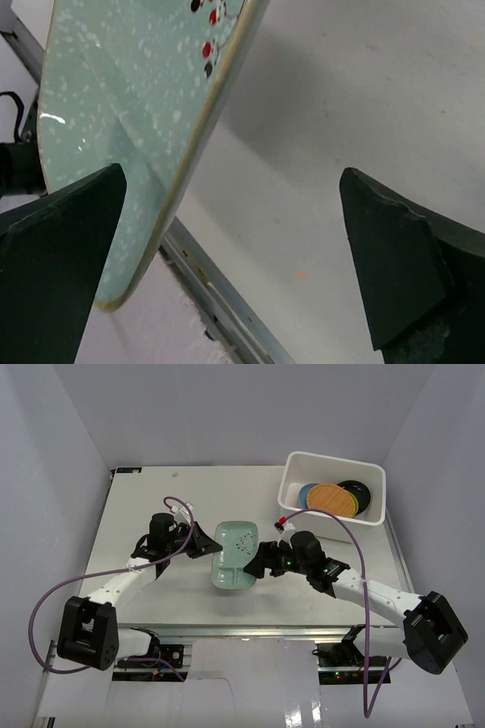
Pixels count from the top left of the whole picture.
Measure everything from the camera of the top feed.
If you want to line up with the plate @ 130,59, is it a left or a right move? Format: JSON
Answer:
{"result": "left"}
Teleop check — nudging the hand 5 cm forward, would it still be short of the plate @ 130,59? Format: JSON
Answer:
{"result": false}
